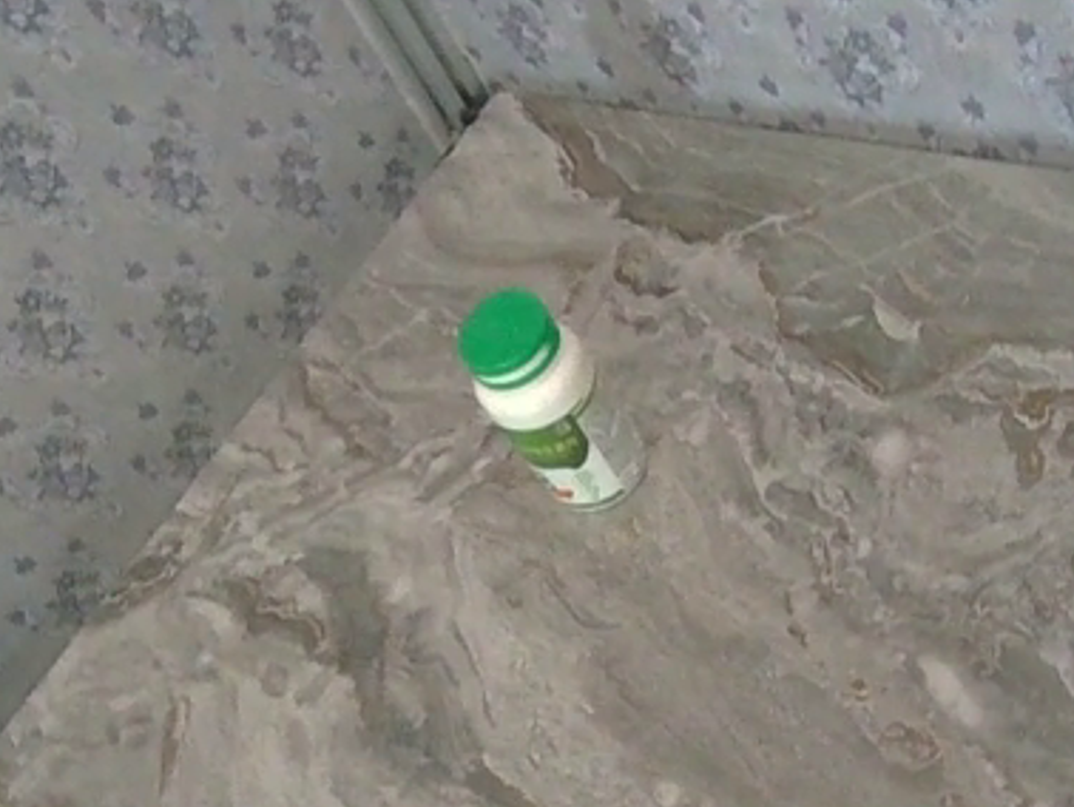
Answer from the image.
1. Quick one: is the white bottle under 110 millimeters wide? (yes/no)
Yes
